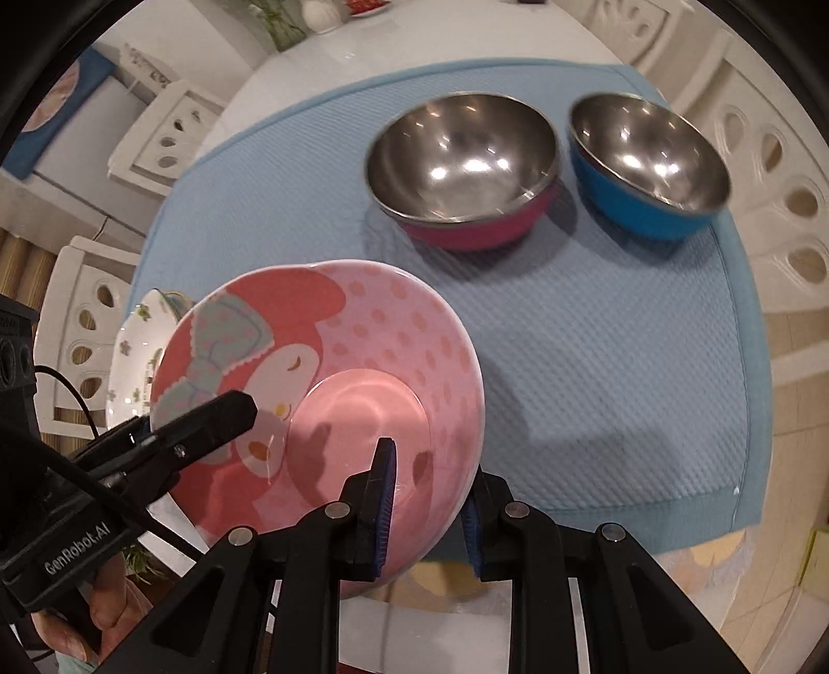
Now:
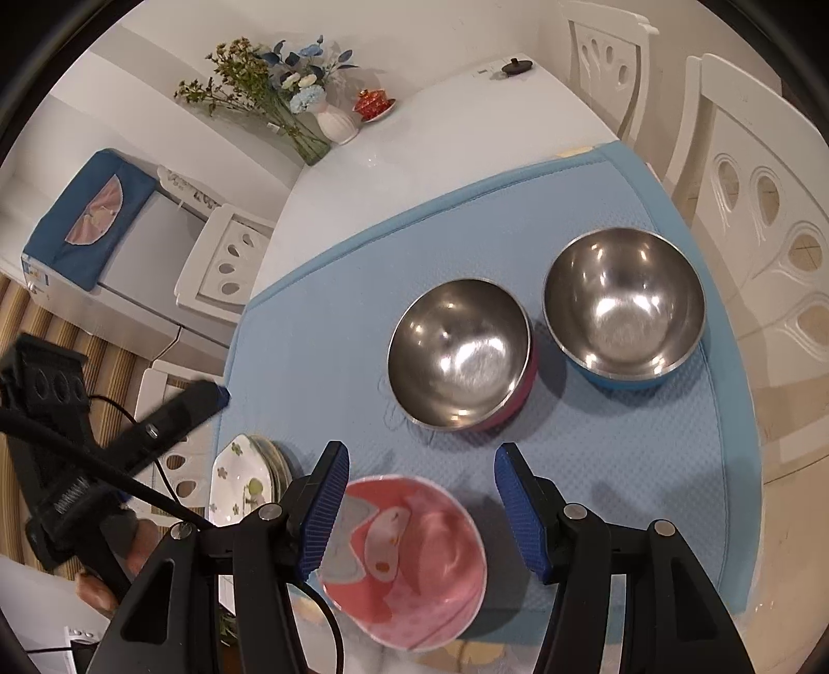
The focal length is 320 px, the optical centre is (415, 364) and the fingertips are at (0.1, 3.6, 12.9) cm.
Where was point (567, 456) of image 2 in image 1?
[581, 302]
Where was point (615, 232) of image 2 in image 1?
[641, 99]
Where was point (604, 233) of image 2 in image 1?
[631, 100]
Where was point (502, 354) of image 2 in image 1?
[512, 174]
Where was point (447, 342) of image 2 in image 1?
[445, 151]
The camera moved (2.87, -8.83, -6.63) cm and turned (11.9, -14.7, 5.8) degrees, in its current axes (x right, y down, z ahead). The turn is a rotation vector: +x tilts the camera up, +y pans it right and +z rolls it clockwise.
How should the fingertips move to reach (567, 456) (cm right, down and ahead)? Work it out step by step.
Match in image 1: (581, 302)
Lens distortion: large, but it has little effect on this depth
With the camera's turn undone = (581, 302) rotated by (-11.9, 14.7, -5.8) degrees = (692, 341)
Parallax in x = 692 - 567 = 125 px
Pixels from centre = 692 - 415 = 277 px
Depth = (focal length * move right - pixels from centre * move ahead) / parallax = (320 * 2.87 - 277 * (-6.63)) / 125 = (918.4 - (-1836.51)) / 125 = 2754.91 / 125 = 22.0 cm
Right of the camera: about 11.7 cm
Down from the camera: about 7.1 cm
Offset = (right, down, depth) - fingertips = (11.7, 7.1, 22.0) - (0.1, 3.6, 12.9) = (11.6, 3.5, 9.1) cm
Would the fingertips close on that exact spot? no
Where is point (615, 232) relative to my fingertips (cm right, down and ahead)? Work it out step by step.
Match in image 1: (641, 99)
Lens distortion: too large to triangulate
Estimated depth: about 18.8 cm
Right of the camera: about 14.9 cm
Down from the camera: about -9.8 cm
Offset = (right, down, depth) - fingertips = (14.9, -9.8, 18.8) - (0.1, 3.6, 12.9) = (14.8, -13.4, 5.9) cm
Would the fingertips close on that exact spot? no
